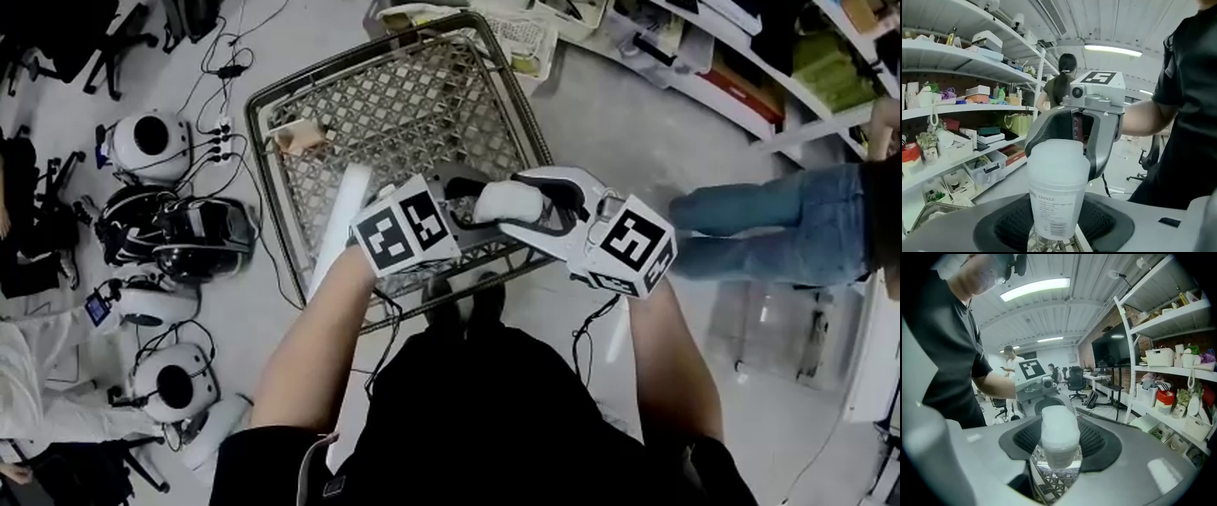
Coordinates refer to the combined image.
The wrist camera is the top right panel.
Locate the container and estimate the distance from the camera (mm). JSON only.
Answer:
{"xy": [1057, 206], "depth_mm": 58}

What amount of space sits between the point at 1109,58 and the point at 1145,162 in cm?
313.8

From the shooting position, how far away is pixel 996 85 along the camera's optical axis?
4.184 ft

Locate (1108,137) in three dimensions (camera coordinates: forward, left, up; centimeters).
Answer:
(9.4, -4.8, -1.1)

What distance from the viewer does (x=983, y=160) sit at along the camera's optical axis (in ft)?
3.271

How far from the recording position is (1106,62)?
3.195m

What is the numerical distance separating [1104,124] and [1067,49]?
11.922 ft

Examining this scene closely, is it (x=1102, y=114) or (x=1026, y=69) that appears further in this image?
(x=1026, y=69)

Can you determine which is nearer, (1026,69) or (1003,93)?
(1003,93)

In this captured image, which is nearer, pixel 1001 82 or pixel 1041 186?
pixel 1041 186

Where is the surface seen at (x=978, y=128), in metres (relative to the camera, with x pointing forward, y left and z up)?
(0.887, 0.837, 0.000)

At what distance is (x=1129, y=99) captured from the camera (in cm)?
515.3

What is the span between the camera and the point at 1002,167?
0.989 meters

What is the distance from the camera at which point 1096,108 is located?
5.67 inches

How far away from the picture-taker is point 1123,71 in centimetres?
342.5

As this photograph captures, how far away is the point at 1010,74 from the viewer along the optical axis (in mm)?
1110

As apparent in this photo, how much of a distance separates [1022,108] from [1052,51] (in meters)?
2.037

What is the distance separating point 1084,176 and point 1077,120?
0.352 feet
